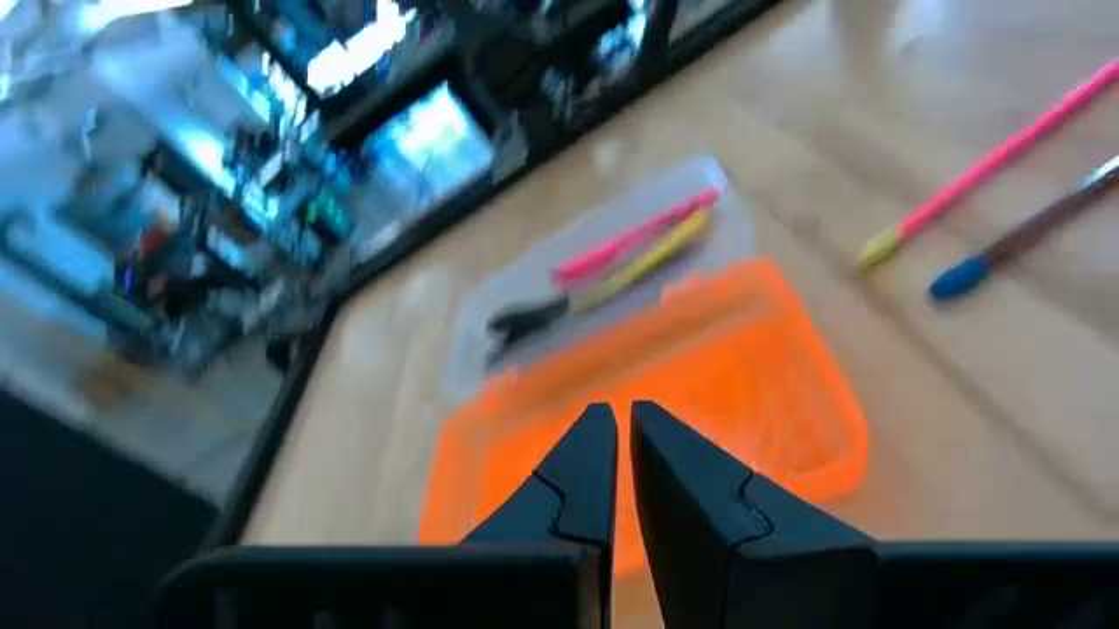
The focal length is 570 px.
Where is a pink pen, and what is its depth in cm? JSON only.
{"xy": [577, 269], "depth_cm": 44.3}
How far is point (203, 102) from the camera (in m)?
4.168
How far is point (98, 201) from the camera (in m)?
3.997
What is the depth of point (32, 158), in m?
3.842
